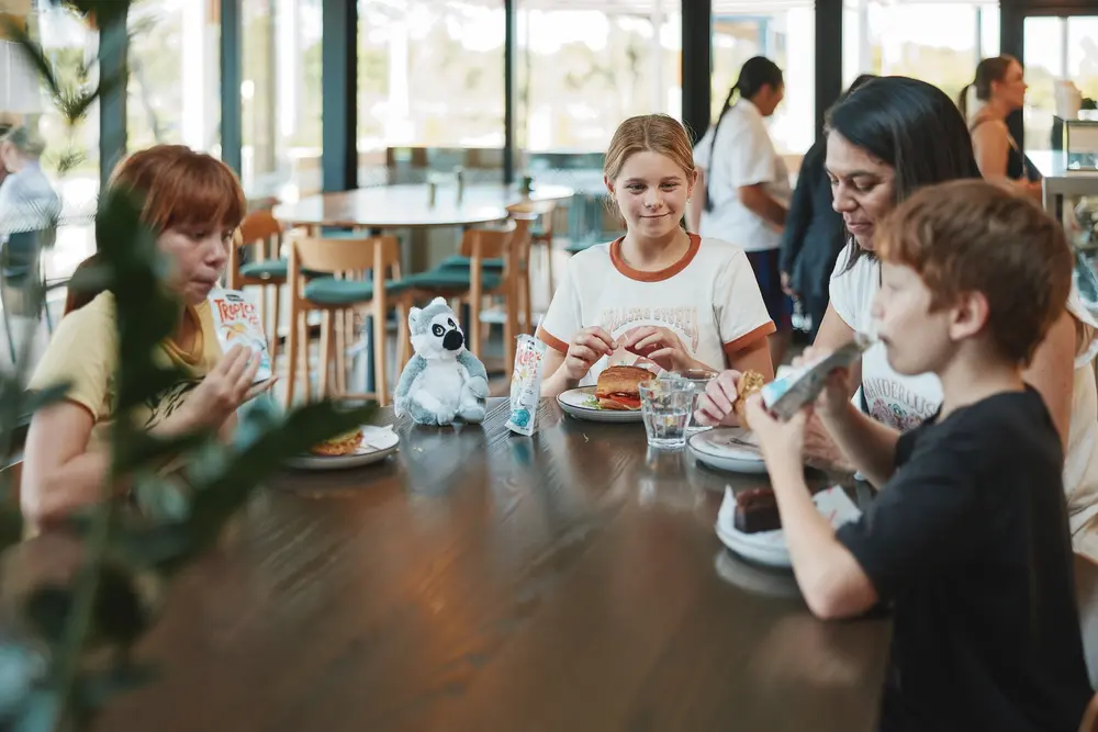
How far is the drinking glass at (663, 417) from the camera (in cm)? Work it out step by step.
Endpoints: (666, 378), (666, 448)
Physical size ~ 11.5 cm
Size in pixels = 448 - 378 = 70 px
Focal length ~ 1240 px
Depth = focal length * physical size / size in pixels = 1240 * 11.5 / 70 = 203.7 cm
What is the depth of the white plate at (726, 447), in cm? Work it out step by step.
Endpoints: (689, 450), (760, 450)
Physical size ~ 11.0 cm
Size in pixels = 760 - 689 = 71 px
Depth = focal length * physical size / size in pixels = 1240 * 11.0 / 71 = 192.1 cm
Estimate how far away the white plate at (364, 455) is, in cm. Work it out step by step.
Endpoints: (296, 469), (392, 424)
Physical size ~ 16.4 cm
Size in pixels = sqrt((392 - 296)**2 + (469 - 424)**2) = 106 px
Depth = focal length * physical size / size in pixels = 1240 * 16.4 / 106 = 191.8 cm
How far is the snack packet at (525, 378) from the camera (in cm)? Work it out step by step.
Endpoints: (531, 335), (519, 434)
Physical size ~ 17.3 cm
Size in pixels = sqrt((531 - 519)**2 + (434 - 335)**2) = 100 px
Depth = focal length * physical size / size in pixels = 1240 * 17.3 / 100 = 214.5 cm
